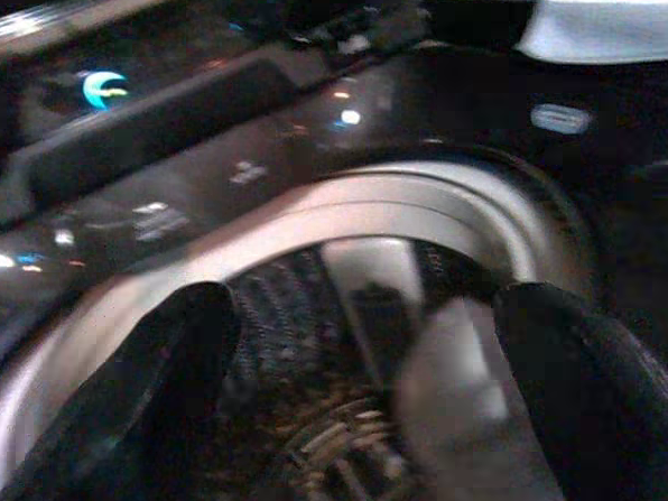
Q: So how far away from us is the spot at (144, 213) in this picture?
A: Its depth is about 14 in.
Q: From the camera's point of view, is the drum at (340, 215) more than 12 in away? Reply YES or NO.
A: YES
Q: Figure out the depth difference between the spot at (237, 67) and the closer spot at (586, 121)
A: That's about 2 in.
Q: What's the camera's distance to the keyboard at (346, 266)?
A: No keyboard in view, so I can't say.
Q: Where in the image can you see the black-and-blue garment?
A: I don't see the black-and-blue garment anywhere in the frame.
